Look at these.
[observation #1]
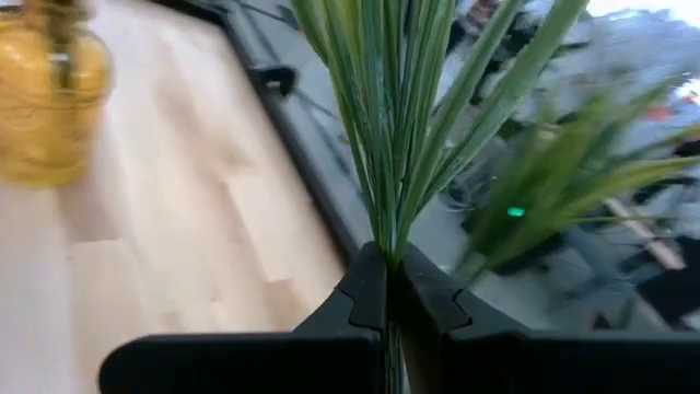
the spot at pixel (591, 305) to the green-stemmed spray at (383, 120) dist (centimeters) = 375.8
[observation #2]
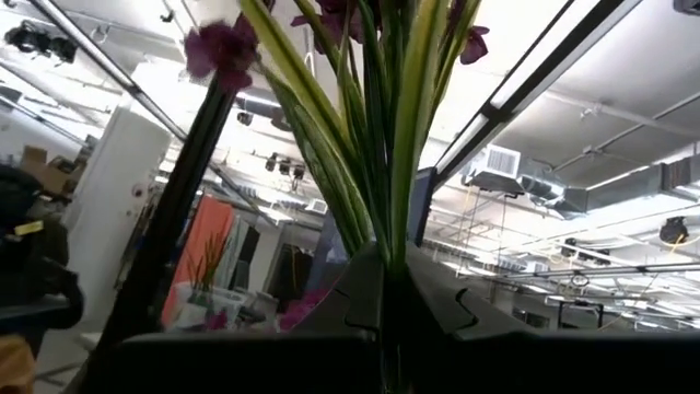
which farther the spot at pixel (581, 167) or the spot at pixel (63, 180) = spot at pixel (581, 167)
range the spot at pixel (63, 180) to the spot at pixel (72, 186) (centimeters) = 11.7
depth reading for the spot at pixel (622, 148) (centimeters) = 328.8
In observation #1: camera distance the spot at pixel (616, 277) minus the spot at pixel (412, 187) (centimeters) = 270.2
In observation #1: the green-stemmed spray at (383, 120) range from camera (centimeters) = 9.4
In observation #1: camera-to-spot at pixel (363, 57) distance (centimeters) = 9.1
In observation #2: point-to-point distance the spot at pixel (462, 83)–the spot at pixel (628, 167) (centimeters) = 204.8
